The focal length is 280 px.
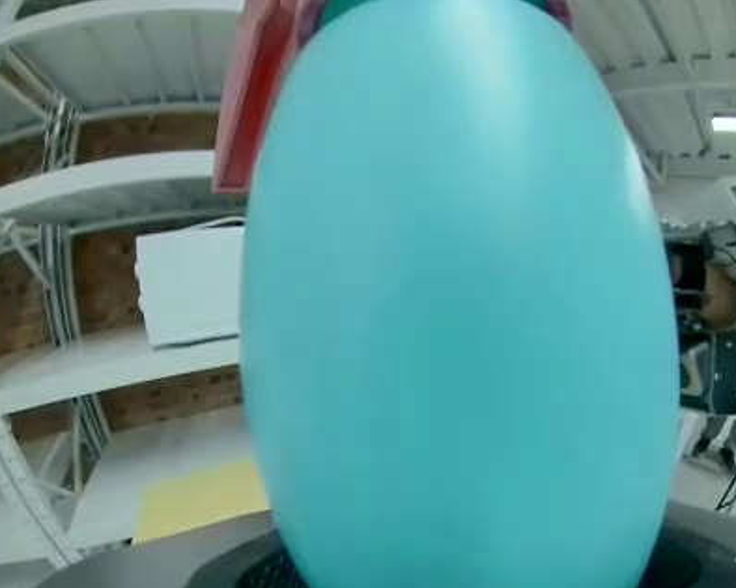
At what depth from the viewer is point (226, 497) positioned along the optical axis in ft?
1.851

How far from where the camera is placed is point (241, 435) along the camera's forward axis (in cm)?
103.7

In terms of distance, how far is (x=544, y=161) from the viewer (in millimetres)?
47

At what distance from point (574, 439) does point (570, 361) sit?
1.5 cm

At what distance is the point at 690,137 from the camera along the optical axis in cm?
163.0

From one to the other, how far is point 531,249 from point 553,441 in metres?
0.034

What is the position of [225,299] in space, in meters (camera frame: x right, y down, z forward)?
(-0.344, 0.004, 0.706)

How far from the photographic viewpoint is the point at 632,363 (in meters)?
0.037

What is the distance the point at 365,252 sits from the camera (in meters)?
0.053

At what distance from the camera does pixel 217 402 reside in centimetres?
130.4

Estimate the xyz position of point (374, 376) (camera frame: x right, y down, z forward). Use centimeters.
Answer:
(0.1, 1.4, 4.8)

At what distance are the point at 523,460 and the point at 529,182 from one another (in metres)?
0.051

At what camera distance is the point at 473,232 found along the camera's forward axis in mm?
46

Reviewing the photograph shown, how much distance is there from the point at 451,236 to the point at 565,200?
24mm

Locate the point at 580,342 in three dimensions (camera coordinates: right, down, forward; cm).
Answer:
(3.5, 0.7, 3.8)

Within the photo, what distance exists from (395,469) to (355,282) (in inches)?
1.35

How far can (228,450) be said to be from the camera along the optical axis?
0.940 metres

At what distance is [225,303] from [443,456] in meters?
0.756

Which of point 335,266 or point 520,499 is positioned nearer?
point 520,499
